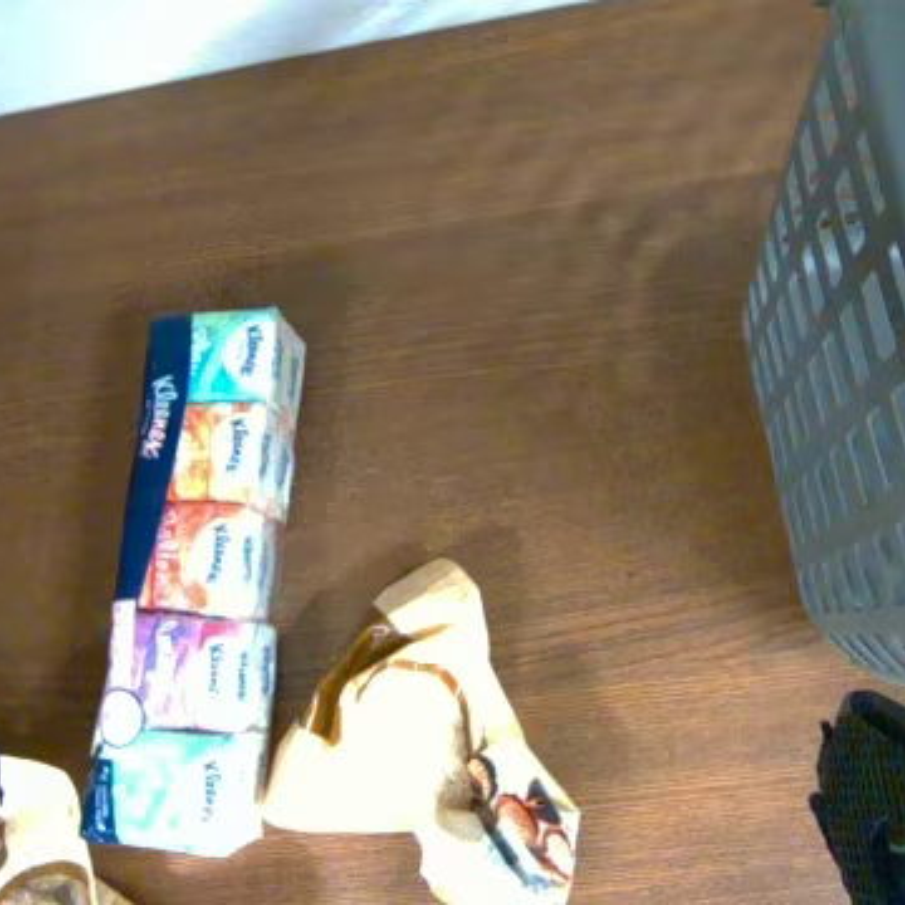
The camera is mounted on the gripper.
Input: How far is the beige snack wrapper located at (x=408, y=757) displaced vertically from the end effector's aim, in the end effector frame?
Output: A correction of 22.6 centimeters down.
Input: how much further forward from the jaw tips to the beige snack wrapper located at (x=408, y=757)
Output: 21.2 centimeters forward.
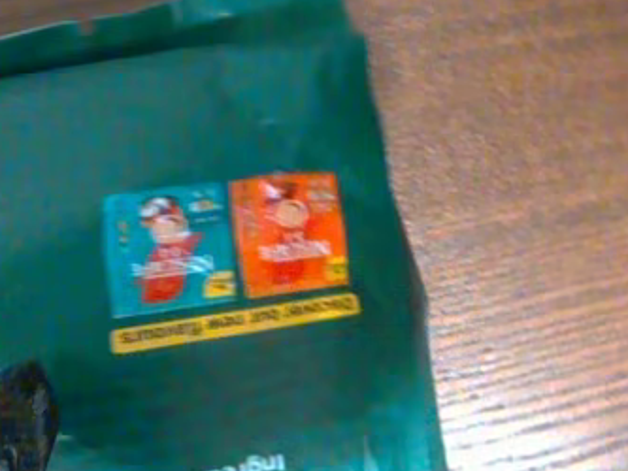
Input: How far is the green bag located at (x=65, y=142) displaced vertically from the end effector's aim, in the end effector frame?
Output: A correction of 2.7 centimeters up.
Input: how much further forward from the jaw tips to the green bag
Output: 3.7 centimeters forward.
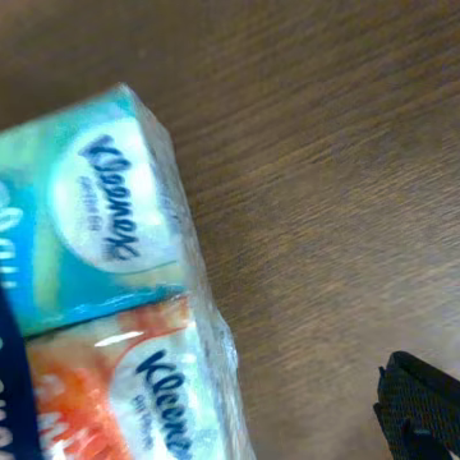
Input: How far is the multicolour tissue pack displaced vertically from the end effector's aim, in the end effector frame?
Output: A correction of 3.0 centimeters up.
Input: how much further forward from the jaw tips to the multicolour tissue pack
Output: 1.9 centimeters forward.
